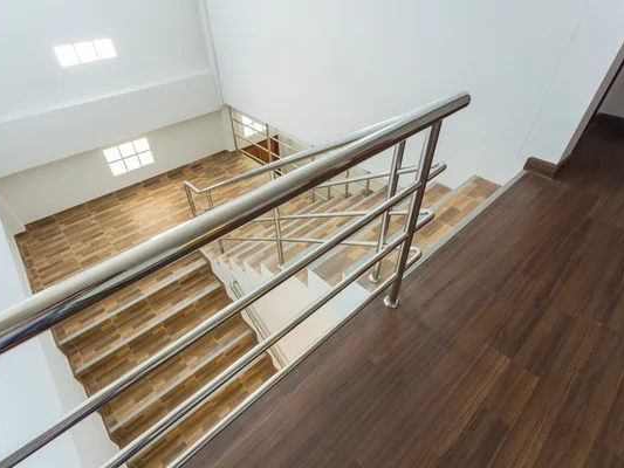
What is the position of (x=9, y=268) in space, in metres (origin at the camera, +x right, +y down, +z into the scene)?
(-2.69, 0.31, 2.95)

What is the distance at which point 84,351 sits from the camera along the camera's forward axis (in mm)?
3751

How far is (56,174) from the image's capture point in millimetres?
5230

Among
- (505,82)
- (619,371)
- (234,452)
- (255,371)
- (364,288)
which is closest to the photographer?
(234,452)

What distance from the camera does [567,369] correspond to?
1.16 metres

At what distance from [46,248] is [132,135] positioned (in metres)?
2.14

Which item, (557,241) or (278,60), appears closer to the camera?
(557,241)

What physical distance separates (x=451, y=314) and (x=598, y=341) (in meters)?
0.51

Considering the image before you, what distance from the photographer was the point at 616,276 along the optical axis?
1.49 metres

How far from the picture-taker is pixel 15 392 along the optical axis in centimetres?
154

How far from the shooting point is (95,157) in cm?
549

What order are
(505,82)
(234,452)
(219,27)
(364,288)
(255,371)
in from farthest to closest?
(219,27) > (255,371) > (505,82) > (364,288) > (234,452)

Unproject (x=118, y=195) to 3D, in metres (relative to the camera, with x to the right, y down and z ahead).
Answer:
(-3.37, -0.66, 5.84)

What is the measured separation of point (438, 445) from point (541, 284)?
33.8 inches

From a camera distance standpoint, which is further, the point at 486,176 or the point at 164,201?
the point at 164,201

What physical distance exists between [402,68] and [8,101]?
16.2 feet

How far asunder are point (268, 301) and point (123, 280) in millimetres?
2799

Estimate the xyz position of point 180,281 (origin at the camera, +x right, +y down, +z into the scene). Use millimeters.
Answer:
(-1700, 613, 4358)

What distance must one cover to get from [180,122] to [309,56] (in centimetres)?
330

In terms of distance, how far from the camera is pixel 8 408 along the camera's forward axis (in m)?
1.41

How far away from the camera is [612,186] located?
2.06 m

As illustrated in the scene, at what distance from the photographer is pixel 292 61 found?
408 centimetres

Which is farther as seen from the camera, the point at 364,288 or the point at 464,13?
the point at 464,13
